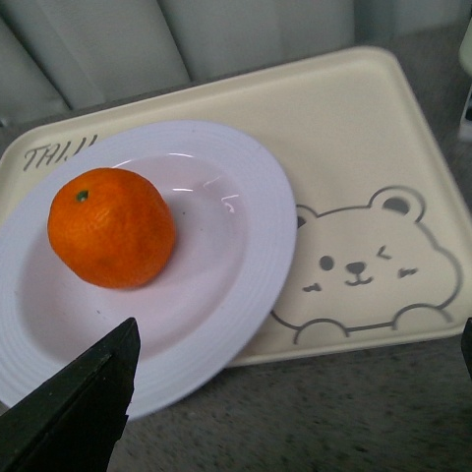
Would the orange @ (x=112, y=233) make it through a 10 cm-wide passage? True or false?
True.
